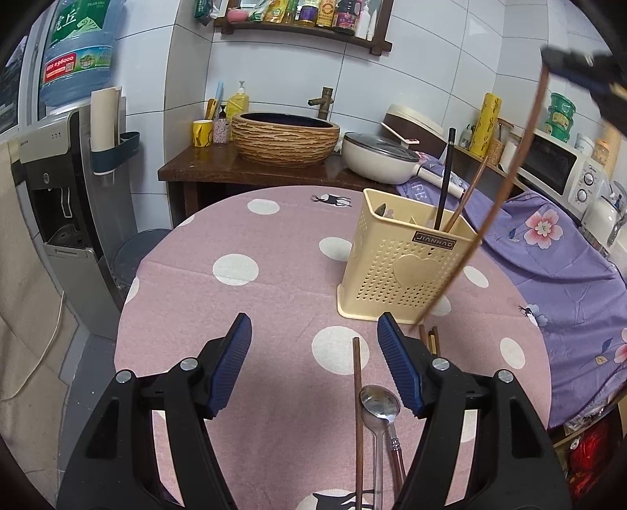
Q1. Quick one: pixel 246,421 or pixel 141,314, which is farther out from the camera? Tell me briefly.
A1. Farther: pixel 141,314

Q2. Who's farther from the camera here, pixel 195,312 or pixel 392,184? Tell me briefly.
A2. Pixel 392,184 is further away.

Q3. Would you say pixel 369,157 lies more than 10 inches from where the camera is? Reply YES or NO.
A3. YES

Q4. If I'm looking through this camera, how far away is pixel 290,409? No need to be exact. Tell me briefly.
A4. About 8 inches from the camera.

Q5. How far back from the lens is pixel 386,452? No need to be exact. Tell me briefly.
A5. It's roughly 7 inches from the lens.

